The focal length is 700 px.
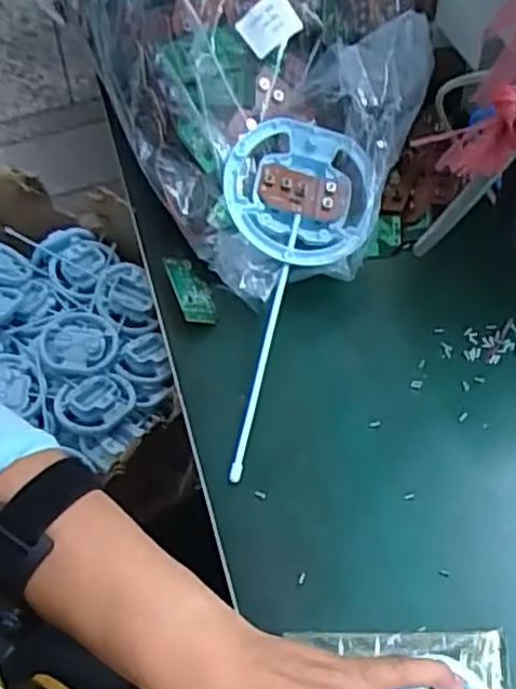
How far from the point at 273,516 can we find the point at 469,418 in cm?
14.5

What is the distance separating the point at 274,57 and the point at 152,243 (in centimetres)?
15.1

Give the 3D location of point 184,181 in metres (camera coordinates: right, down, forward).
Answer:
(-0.049, -0.105, 0.531)

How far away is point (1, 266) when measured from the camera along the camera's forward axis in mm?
1095

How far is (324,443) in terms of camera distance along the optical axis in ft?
1.495

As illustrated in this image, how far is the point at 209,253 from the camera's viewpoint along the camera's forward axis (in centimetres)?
52.8

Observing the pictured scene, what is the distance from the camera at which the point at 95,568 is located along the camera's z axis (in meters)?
0.306

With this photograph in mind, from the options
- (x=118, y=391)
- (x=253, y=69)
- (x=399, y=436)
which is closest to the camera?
(x=399, y=436)

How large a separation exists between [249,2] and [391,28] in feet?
0.453

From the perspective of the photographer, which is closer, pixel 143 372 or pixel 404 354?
pixel 404 354

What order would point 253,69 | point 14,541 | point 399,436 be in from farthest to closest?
1. point 253,69
2. point 399,436
3. point 14,541

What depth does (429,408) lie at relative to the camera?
0.461 m

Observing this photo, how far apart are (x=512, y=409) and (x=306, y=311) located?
0.533 feet

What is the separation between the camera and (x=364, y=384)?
48.4 centimetres

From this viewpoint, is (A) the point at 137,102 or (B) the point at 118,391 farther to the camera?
(B) the point at 118,391

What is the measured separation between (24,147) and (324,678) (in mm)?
1678

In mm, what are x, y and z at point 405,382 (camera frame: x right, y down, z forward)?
(101, 29, 475)

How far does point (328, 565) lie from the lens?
400 mm

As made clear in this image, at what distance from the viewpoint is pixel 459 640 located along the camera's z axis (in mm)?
345

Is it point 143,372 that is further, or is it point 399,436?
point 143,372

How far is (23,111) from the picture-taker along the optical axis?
186.7 centimetres

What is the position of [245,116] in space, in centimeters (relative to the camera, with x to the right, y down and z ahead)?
(-0.6, -15.0, 53.9)

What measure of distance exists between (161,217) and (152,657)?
0.345 meters
